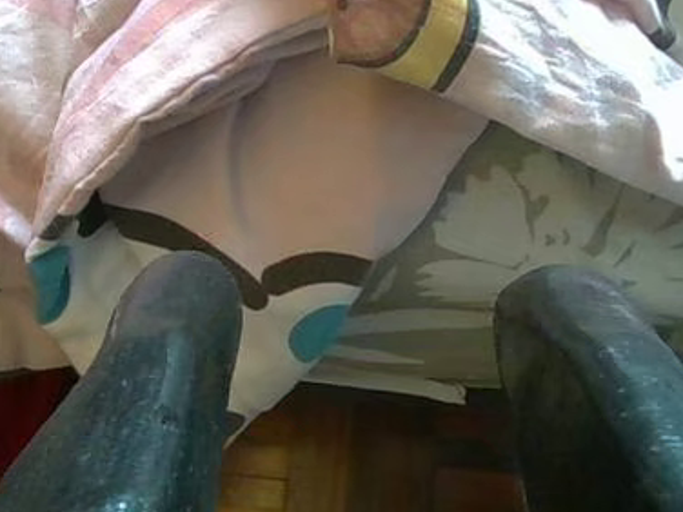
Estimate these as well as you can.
Q: What is the distance between the camera and the spot at 200,280 in inches? A rough figure will do. Leave out the unit.
A: 4
Q: Checking: how far is the spot at 362,251 from my camera right now in inches? A rough figure will do. Leave out the unit.
A: 9
Q: How far off is the spot at 284,273 from whoever took this picture in inches? A rough figure will do. Leave out the unit.
A: 9
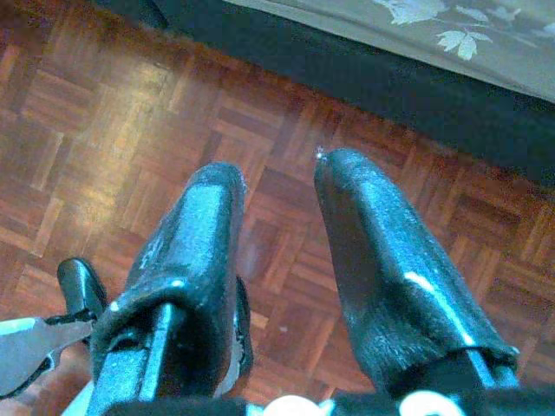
Q: What is the distance between the camera and the spot at 290,290 in inches? A rough figure will do. Leave out the unit.
A: 28
Q: Checking: how far is the spot at 420,50 from my camera right now in inches? A rough figure will do. Leave out the unit.
A: 16
Q: How far off is the spot at 228,56 from whoever took this picture in inches? A rough figure will do. Leave out the unit.
A: 27
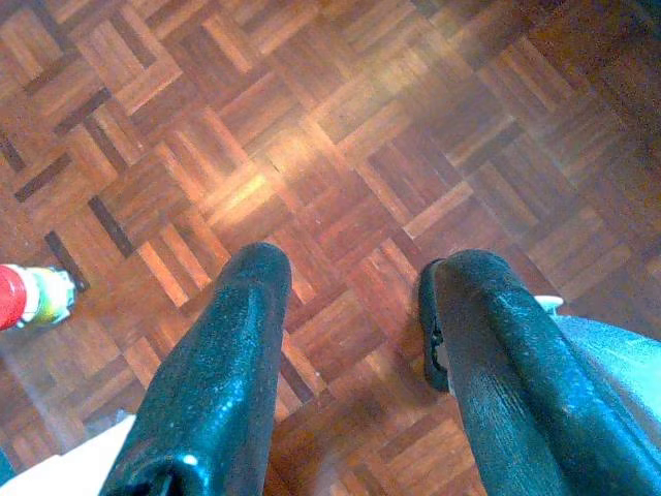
Q: What is the distance between the camera and the spot at 171,40 in inches? A rough figure will do. Leave out the unit.
A: 29
Q: Checking: how far is the spot at 412,250 from my camera right now in inches? A rough figure will do. Leave out the unit.
A: 26
Q: How far off is the spot at 124,303 from whoever took this picture in inches? A rough figure will do. Leave out the unit.
A: 28
